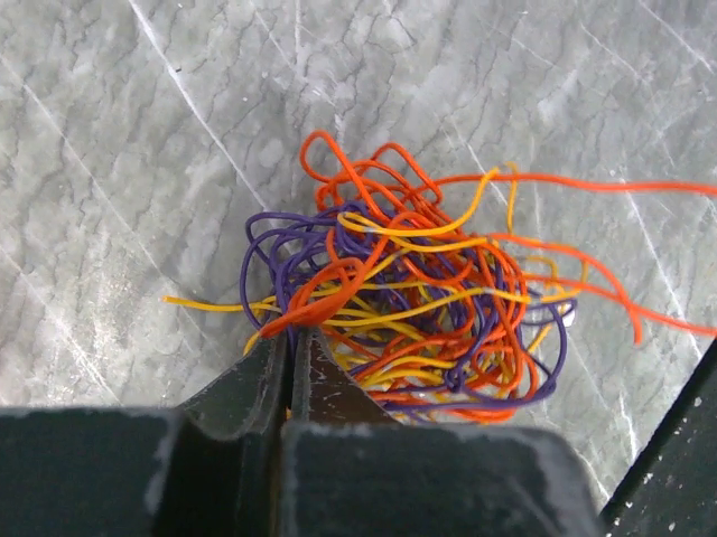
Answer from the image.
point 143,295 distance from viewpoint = 15.3 centimeters.
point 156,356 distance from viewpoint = 15.7 centimeters.
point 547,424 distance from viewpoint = 20.7 centimeters.
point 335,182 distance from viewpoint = 16.3 centimeters.
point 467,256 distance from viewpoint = 16.0 centimeters.
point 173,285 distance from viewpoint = 15.6 centimeters.
